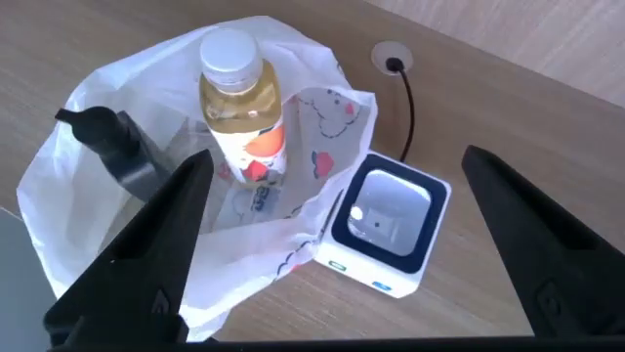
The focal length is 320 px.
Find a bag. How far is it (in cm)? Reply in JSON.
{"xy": [60, 182], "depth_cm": 29.7}
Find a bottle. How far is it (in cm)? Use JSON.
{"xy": [239, 88], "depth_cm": 21.9}
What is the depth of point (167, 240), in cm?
7.8
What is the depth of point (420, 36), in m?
0.46
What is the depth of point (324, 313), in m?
0.32
